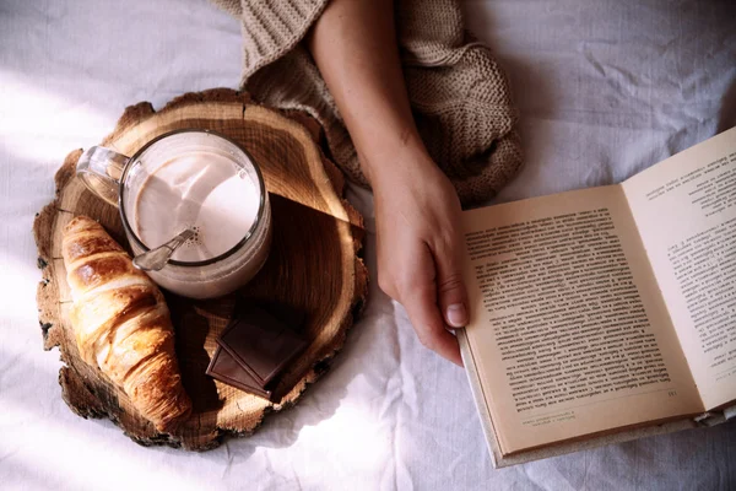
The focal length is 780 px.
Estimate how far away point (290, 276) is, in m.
0.593
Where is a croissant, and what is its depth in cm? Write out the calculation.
Location: (123, 324)
Edges: (74, 219), (174, 427)
Apparent size = √((174 − 74)² + (427 − 219)²) = 231 px
Physical size ≈ 16.4 cm
Depth = focal length × physical size ÷ apparent size = 780 × 16.4 ÷ 231 = 55.4 cm
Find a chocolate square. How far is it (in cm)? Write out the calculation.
Location: (260, 343)
Edges: (231, 323), (291, 360)
Apparent size = √((291 − 231)² + (360 − 323)²) = 70 px
Physical size ≈ 5.1 cm
Depth = focal length × physical size ÷ apparent size = 780 × 5.1 ÷ 70 = 56.8 cm
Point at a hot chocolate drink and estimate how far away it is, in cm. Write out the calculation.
Location: (196, 205)
Edges: (131, 214), (259, 195)
Apparent size = √((259 − 131)² + (214 − 195)²) = 129 px
Physical size ≈ 9.2 cm
Depth = focal length × physical size ÷ apparent size = 780 × 9.2 ÷ 129 = 55.6 cm
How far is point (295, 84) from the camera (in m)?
0.649
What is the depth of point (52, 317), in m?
0.572
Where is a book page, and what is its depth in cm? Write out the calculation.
Location: (568, 319)
Edges: (524, 201), (610, 427)
Apparent size = √((610 − 524)² + (427 − 201)²) = 242 px
Physical size ≈ 18.2 cm
Depth = focal length × physical size ÷ apparent size = 780 × 18.2 ÷ 242 = 58.7 cm
